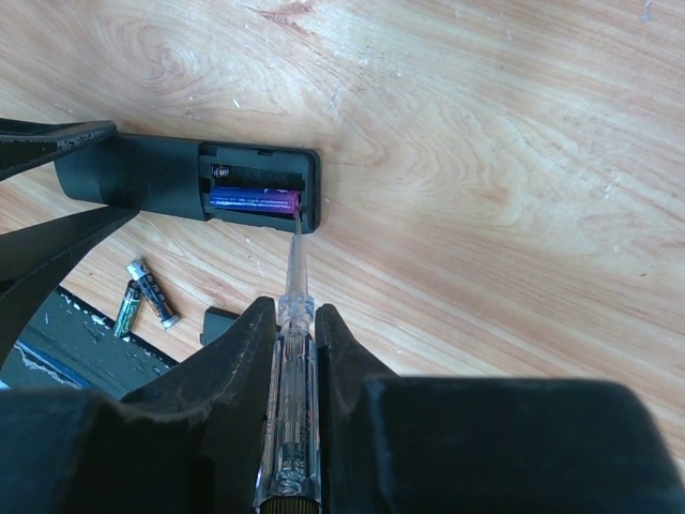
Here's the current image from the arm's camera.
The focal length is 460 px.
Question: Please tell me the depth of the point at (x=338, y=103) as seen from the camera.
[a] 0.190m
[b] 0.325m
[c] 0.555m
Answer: a

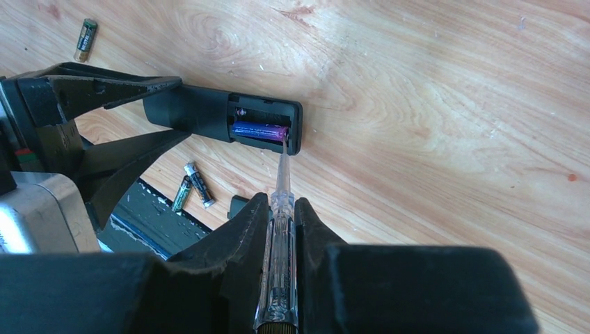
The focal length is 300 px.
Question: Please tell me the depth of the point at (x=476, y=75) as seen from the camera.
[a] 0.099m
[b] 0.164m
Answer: b

